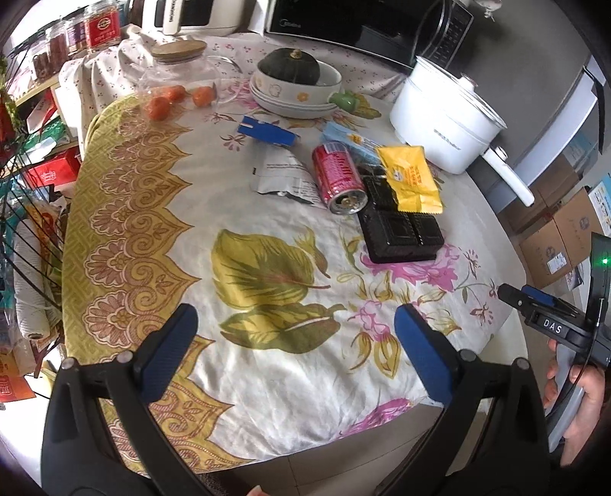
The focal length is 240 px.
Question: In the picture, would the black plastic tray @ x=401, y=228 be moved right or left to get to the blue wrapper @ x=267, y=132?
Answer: left

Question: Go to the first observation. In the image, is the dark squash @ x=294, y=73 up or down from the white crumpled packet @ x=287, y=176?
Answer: up

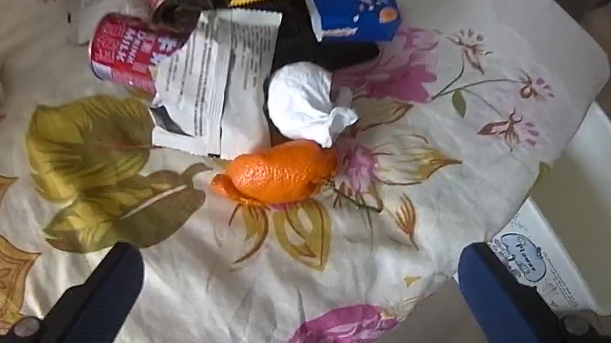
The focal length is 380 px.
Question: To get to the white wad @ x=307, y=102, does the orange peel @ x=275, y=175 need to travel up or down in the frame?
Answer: up

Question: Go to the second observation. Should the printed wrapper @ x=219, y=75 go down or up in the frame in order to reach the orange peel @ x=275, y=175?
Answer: down

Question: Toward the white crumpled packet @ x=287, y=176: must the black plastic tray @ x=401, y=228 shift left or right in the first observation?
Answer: left

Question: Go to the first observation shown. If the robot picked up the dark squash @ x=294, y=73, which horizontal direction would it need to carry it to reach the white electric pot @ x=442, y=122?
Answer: right

